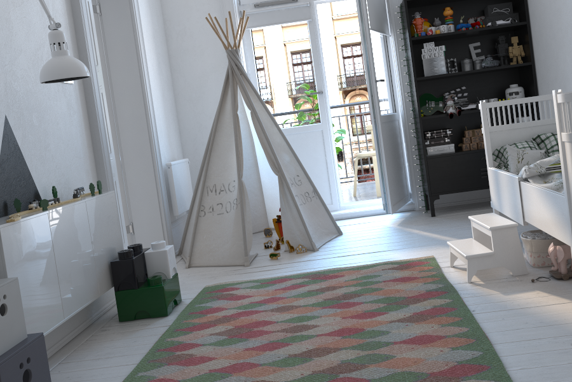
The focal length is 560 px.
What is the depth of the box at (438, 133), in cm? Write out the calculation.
Edges: (424, 136), (452, 131)
Real size ≈ 22.4 cm
Size in the image = √((452 - 424)² + (136 - 131)²) = 28 px
Distance = focal length × real size / size in the image = 560 × 22.4 / 28 = 448.0 cm
